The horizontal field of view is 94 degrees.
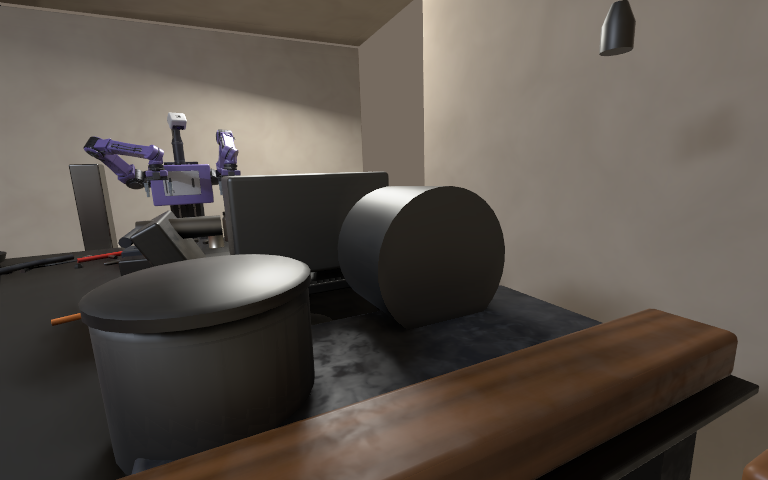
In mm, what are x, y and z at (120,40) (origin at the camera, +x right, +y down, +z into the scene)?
(-2182, -1652, 2996)

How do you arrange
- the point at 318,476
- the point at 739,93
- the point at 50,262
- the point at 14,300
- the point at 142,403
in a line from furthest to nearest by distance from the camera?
1. the point at 50,262
2. the point at 14,300
3. the point at 739,93
4. the point at 142,403
5. the point at 318,476

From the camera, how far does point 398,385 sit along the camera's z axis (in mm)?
549

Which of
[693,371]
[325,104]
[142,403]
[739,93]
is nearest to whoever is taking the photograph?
[142,403]

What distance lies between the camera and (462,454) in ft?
1.178

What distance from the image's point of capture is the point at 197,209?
2472mm

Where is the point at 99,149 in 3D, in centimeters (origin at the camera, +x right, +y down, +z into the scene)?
(-148.0, -47.1, 188.3)

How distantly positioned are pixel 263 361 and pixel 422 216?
0.403m

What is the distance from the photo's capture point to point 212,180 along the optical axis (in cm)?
232.0

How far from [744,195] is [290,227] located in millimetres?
1266

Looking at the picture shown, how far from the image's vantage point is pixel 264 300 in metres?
0.431

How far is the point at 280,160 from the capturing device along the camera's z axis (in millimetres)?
3695

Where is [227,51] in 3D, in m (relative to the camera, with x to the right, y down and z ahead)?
(-1.445, -1.740, 3.341)

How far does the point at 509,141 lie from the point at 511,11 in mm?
554

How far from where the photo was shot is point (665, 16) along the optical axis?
1080mm

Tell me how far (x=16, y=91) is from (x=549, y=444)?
4064 mm

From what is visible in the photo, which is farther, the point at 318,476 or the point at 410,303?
the point at 410,303

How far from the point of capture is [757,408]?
3.247ft

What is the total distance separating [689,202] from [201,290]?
1310 mm

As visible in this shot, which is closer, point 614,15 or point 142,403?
point 142,403

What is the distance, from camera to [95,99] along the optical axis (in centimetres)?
298.6

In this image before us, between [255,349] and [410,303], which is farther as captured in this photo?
[410,303]

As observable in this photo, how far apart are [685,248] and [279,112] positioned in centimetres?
344.7
